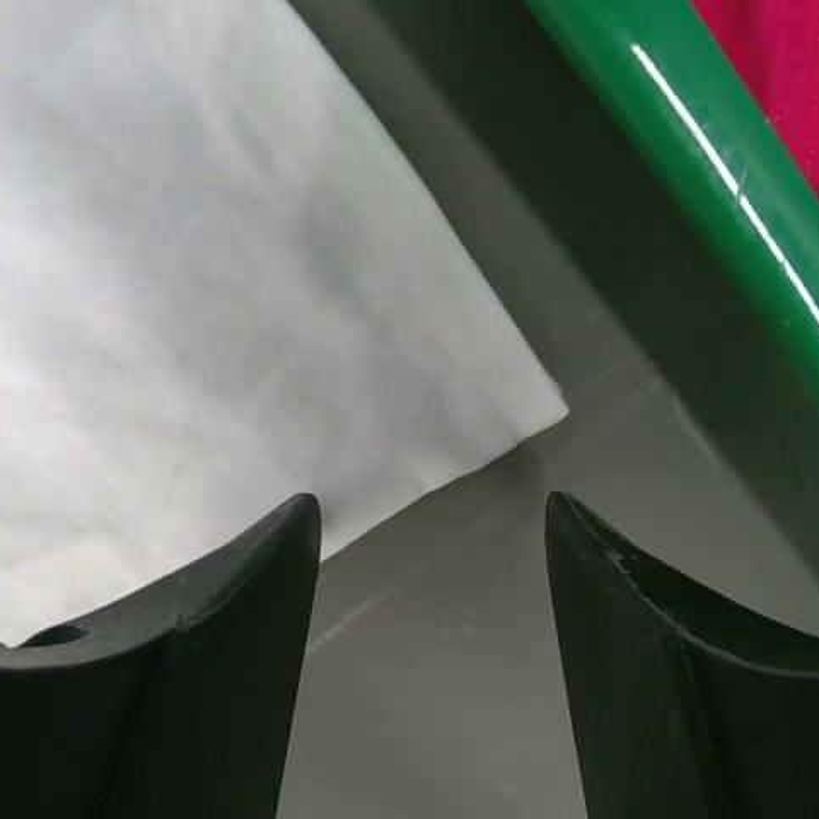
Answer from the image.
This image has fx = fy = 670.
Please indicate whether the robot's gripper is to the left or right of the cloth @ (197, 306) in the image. Right
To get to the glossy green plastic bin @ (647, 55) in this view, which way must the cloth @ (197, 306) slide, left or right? Right
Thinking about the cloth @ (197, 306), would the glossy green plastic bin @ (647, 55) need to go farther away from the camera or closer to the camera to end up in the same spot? Farther
